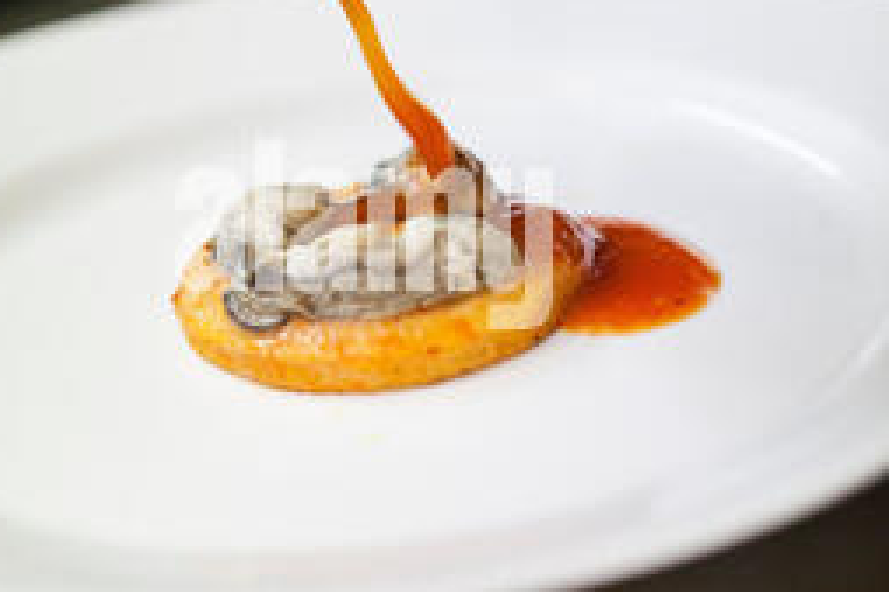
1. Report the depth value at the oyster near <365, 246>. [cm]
70 centimetres
